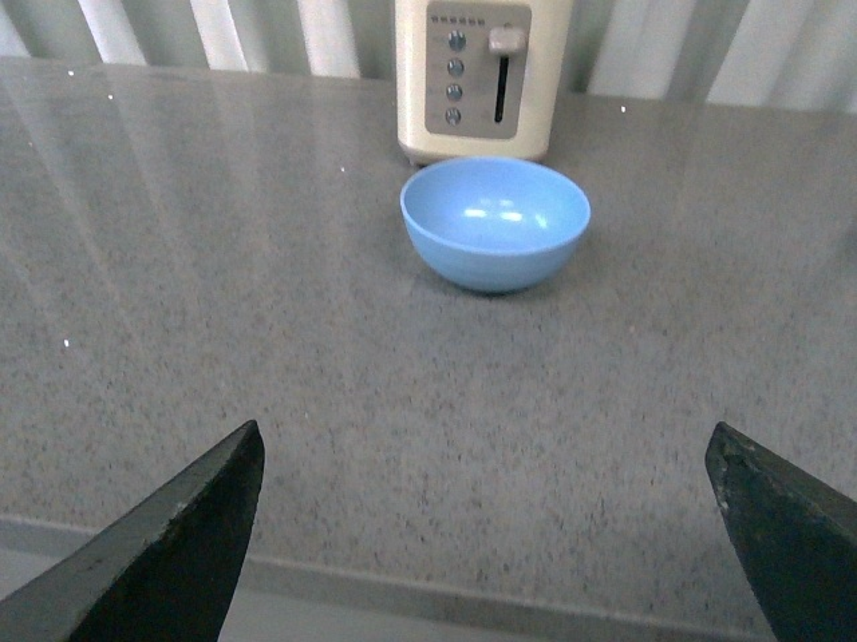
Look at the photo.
### How far left or right of the fingertips is the blue bowl at (496, 224)? (in cm) Digits only. Count right as positive.
+4.6

### After a 19 cm push forward along its pointing axis, is the end effector still shy of the blue bowl at (496, 224)? (yes/no)
yes

